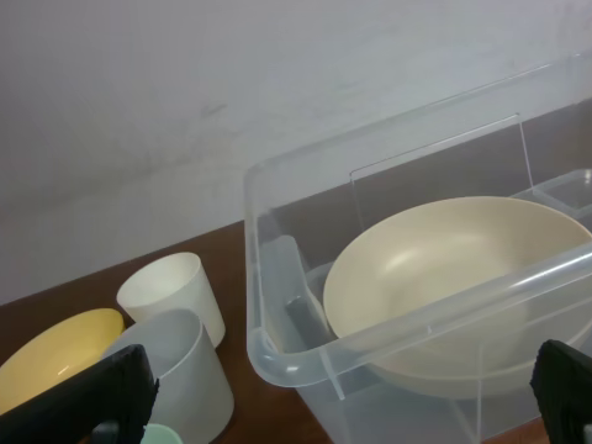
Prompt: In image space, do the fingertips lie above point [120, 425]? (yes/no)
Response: Yes.

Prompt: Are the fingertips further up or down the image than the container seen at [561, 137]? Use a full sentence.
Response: In the image, the fingertips appear further down.

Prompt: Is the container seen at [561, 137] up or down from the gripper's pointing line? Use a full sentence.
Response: To aim directly at the container seen at [561, 137], the end effector must shift, in its own frame, down.

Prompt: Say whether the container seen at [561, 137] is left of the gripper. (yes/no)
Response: No.

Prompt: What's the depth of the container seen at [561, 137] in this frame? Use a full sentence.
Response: The scene depth at the container seen at [561, 137] is 44.2 cm.

